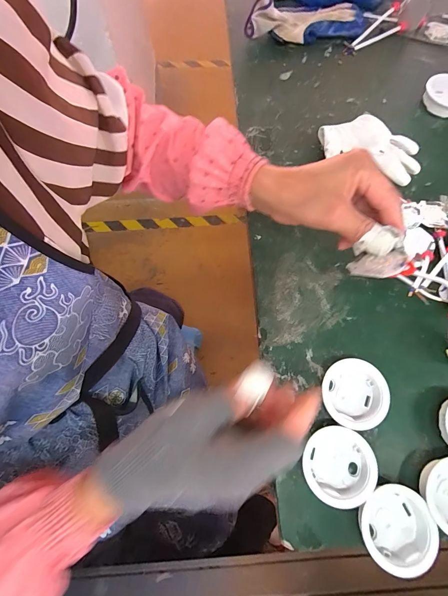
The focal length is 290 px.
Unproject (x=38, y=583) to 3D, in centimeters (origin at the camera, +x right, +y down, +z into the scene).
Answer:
(-11.6, 17.9, 18.3)

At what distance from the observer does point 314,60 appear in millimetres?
507

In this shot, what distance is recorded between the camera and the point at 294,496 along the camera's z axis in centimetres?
30.9

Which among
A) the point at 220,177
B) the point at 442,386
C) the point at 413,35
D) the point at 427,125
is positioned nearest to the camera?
the point at 220,177

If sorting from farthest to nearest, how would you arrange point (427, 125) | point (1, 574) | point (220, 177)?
point (427, 125) → point (220, 177) → point (1, 574)

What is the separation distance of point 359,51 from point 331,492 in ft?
2.257

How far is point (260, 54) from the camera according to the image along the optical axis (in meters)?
0.514

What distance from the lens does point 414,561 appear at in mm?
277

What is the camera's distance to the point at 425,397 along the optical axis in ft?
1.107

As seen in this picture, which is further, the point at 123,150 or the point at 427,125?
the point at 427,125

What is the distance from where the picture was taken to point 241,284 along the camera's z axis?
1.151 metres

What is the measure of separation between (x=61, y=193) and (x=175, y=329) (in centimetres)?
29.0

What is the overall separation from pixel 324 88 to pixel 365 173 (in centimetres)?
34.4

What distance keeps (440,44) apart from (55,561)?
2.842 feet

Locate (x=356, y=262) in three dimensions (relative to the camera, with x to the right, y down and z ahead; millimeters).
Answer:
(123, -33, 271)

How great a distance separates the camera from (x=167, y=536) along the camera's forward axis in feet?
1.556

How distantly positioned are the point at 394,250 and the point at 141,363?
321mm

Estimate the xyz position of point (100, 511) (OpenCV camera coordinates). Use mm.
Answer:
(-81, 141, 192)

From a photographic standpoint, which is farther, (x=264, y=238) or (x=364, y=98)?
(x=364, y=98)

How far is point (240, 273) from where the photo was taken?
1.152 m

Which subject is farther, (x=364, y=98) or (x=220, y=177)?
(x=364, y=98)

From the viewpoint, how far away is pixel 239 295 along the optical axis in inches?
45.10

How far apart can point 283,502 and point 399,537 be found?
0.387ft
